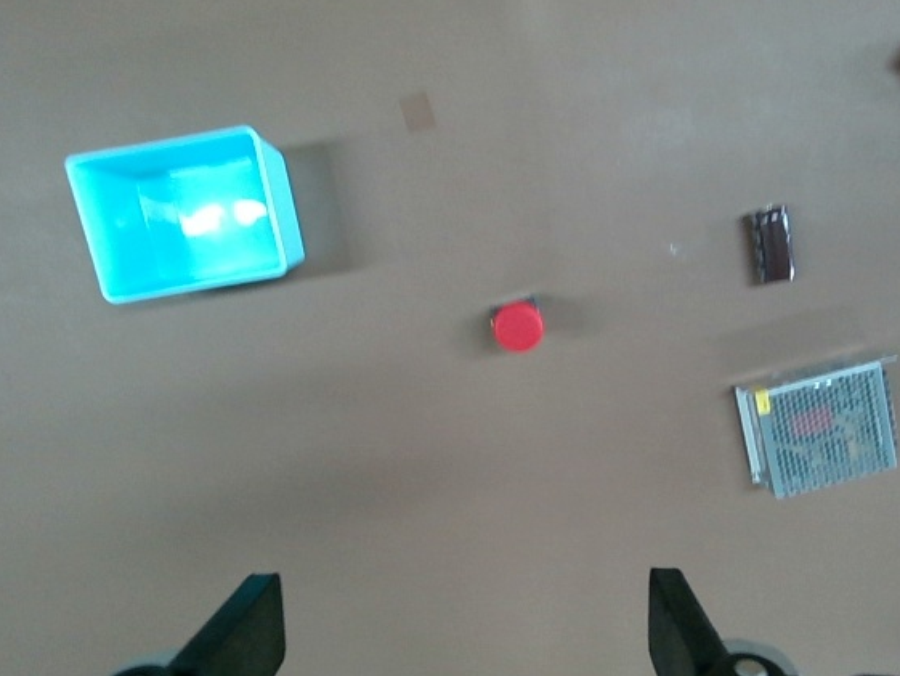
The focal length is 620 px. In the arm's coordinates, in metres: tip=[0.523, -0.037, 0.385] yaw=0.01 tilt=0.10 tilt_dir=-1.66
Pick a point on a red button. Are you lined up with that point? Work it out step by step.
Red button: at (518, 326)
Spot straight below the gripper: (501, 335)
Gap right in the picture ≈ 0.015 m
Gap up in the picture ≈ 0.019 m
Picture right, in the arm's axes = (cos(yaw), sin(yaw)) = (cos(0.01), sin(0.01)) = (1.000, 0.010)
Picture up, in the arm's axes = (-sin(yaw), cos(yaw)) = (-0.010, 1.000)
Move = gap right × picture right + gap up × picture up = 0.015 × (1.000, 0.010) + 0.019 × (-0.010, 1.000) = (0.015, 0.019) m
Goal = tip + move = (0.523, -0.037) + (0.015, 0.019) = (0.538, -0.018) m
Distance to move = √(0.015² + 0.019²) = 0.024 m
Lined up (within 0.02 m)? 0.024 ≥ 0.02, so no
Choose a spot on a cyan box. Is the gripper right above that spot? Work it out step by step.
Cyan box: at (289, 228)
Spot straight below the gripper: (501, 335)
Gap right in the picture ≈ -0.170 m
Gap up in the picture ≈ 0.097 m
Picture right, in the arm's axes = (cos(yaw), sin(yaw)) = (cos(0.01), sin(0.01)) = (1.000, 0.010)
Picture up, in the arm's axes = (-sin(yaw), cos(yaw)) = (-0.010, 1.000)
Move = gap right × picture right + gap up × picture up = -0.170 × (1.000, 0.010) + 0.097 × (-0.010, 1.000) = (-0.171, 0.095) m
Goal = tip + move = (0.523, -0.037) + (-0.171, 0.095) = (0.352, 0.058) m
Distance to move = √((-0.171)² + 0.095²) = 0.196 m
Lined up (within 0.02 m)? 0.196 ≥ 0.02, so no
